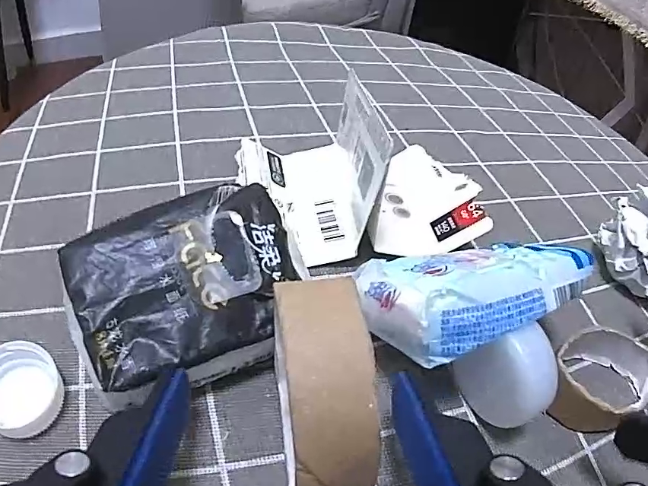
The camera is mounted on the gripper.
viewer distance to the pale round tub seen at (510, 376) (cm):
11.8
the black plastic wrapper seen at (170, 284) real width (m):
0.074
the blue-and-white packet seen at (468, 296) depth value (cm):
11.7
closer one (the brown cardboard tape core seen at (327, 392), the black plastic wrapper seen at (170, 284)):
brown cardboard tape core
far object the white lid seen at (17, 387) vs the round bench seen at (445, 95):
round bench
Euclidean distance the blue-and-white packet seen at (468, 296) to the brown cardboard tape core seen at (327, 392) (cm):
4.7
